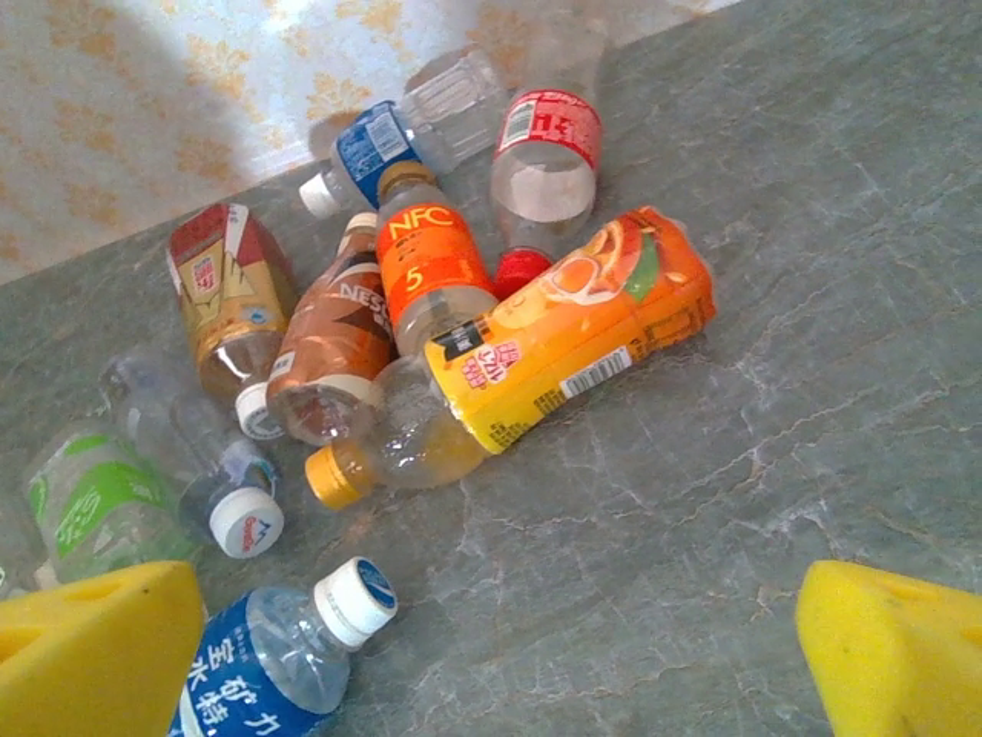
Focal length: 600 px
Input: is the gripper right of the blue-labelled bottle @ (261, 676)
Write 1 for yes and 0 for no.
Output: 1
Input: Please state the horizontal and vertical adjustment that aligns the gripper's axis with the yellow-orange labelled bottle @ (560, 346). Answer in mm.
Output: You'd move 27 millimeters right and 34 millimeters down.
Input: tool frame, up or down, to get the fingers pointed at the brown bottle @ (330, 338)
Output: Shift down.
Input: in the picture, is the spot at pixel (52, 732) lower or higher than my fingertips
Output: In the picture, the spot at pixel (52, 732) appears lower than the fingertips.
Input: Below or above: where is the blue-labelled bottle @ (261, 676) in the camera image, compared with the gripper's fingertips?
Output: The blue-labelled bottle @ (261, 676) appears below the gripper's fingertips in the camera image.
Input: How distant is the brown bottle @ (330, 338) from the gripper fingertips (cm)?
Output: Approximately 23.4 centimeters.
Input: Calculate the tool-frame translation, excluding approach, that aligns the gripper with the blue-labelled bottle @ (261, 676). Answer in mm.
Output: You'd move 88 millimeters left and 129 millimeters down.
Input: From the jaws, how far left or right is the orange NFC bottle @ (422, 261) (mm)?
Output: 39 millimeters left, approximately.
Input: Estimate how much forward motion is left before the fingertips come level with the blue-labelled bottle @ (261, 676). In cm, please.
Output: 8.0 centimeters in the pointing direction.
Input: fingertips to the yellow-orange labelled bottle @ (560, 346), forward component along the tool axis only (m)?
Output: About 0.166 meters.
